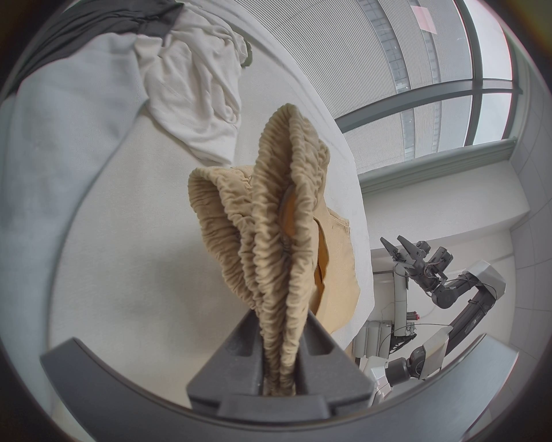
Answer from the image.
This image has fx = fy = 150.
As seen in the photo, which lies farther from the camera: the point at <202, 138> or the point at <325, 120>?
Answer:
the point at <325, 120>
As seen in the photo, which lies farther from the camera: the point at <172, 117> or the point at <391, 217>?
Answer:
the point at <391, 217>
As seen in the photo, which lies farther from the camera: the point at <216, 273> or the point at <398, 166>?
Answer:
the point at <398, 166>
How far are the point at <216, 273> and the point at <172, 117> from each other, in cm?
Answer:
14.9 cm
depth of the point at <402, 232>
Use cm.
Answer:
148.7 cm
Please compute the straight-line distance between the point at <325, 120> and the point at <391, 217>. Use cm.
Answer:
163.1 cm
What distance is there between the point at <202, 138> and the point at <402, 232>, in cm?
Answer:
213.5 cm
